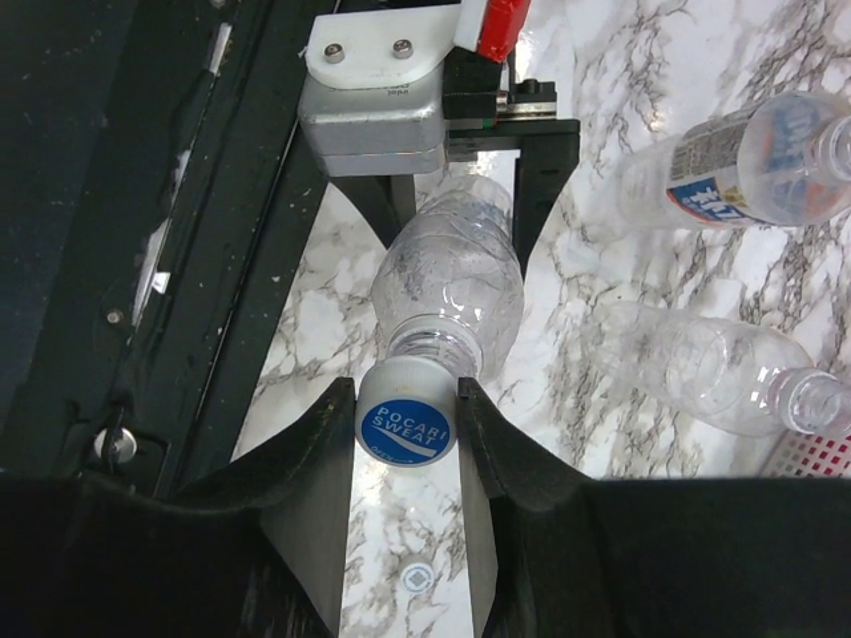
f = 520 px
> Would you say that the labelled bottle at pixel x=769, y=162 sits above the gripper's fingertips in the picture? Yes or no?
Yes.
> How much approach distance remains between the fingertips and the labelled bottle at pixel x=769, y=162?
Around 0.154 metres to go.
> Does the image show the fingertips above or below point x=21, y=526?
In the image, the fingertips are above point x=21, y=526.
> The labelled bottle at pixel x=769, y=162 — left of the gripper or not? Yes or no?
no
